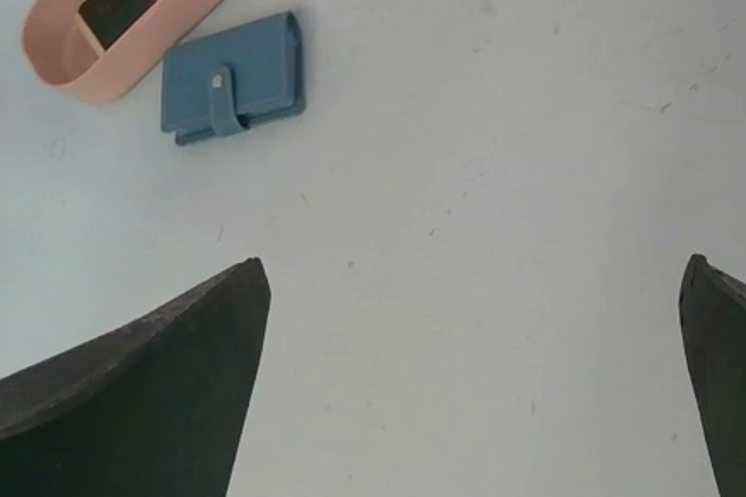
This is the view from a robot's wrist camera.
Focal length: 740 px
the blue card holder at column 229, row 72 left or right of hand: Left.
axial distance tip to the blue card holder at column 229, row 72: 306 mm.
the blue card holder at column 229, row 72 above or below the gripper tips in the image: Above.
